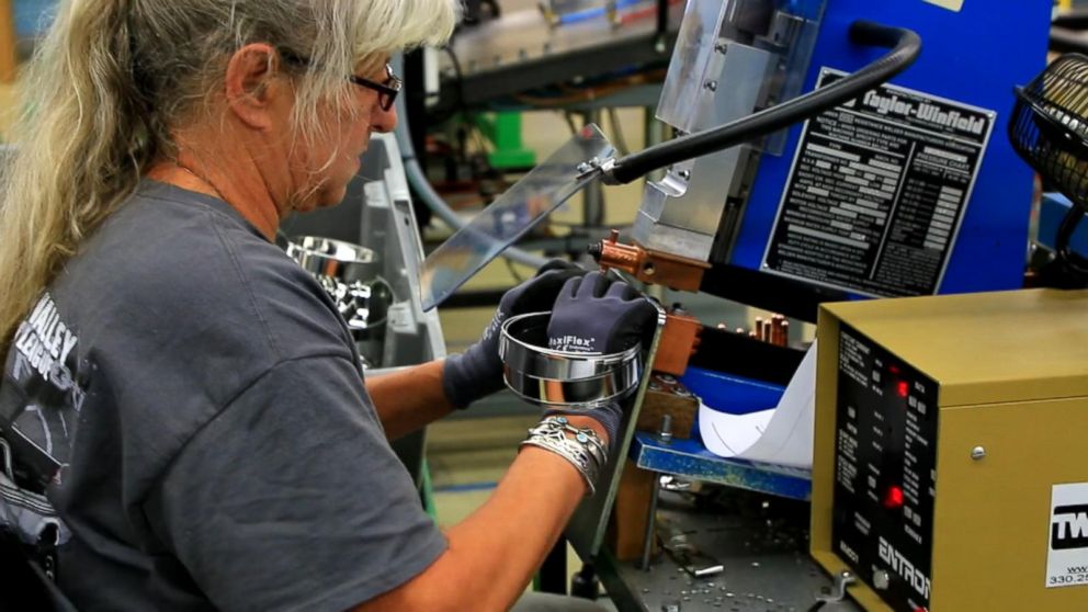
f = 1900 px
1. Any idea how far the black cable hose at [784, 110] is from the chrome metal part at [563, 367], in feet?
0.9
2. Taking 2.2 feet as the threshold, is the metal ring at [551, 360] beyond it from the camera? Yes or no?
Yes
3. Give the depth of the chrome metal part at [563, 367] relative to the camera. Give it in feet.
5.2
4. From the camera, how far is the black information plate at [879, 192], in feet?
5.6
